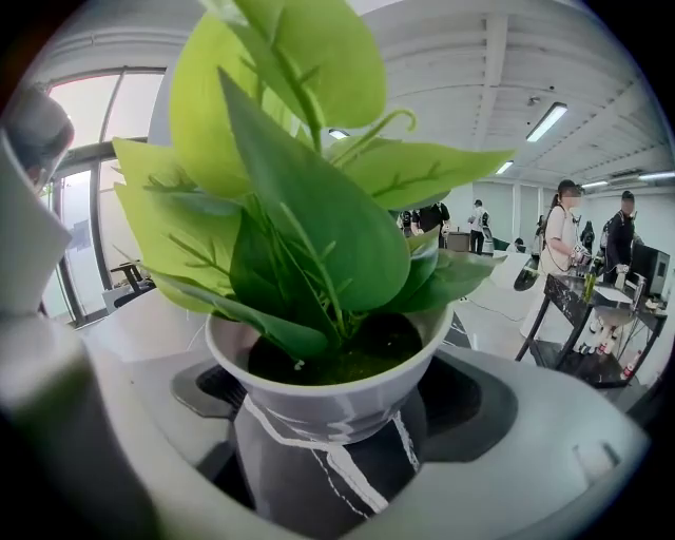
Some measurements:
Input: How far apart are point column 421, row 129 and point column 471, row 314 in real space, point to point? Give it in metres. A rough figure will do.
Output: 3.3 metres.
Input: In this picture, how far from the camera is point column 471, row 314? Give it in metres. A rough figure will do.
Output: 1.6 metres.
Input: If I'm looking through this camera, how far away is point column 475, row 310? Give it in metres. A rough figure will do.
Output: 1.7 metres.
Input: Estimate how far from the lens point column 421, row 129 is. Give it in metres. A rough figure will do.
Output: 2.2 metres.
